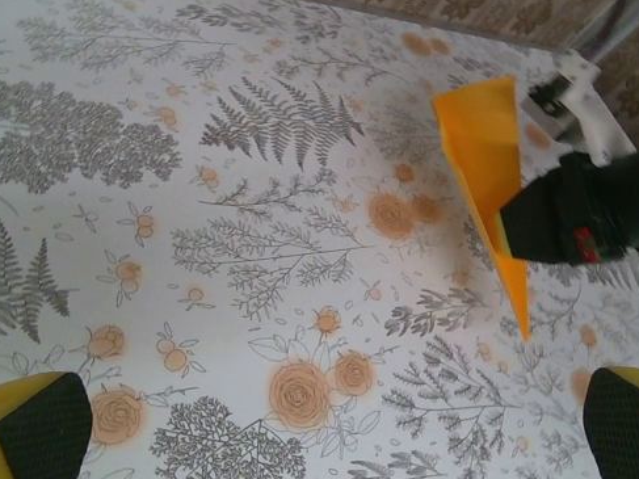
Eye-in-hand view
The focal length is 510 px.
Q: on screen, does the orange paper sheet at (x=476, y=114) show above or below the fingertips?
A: above
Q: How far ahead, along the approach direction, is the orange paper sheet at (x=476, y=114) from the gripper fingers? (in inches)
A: 12.1 inches
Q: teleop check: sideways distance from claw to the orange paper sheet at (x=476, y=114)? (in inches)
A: right 4.4 inches
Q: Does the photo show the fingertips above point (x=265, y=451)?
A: yes
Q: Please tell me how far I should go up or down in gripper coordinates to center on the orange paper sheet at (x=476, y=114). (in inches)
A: down 1.3 inches
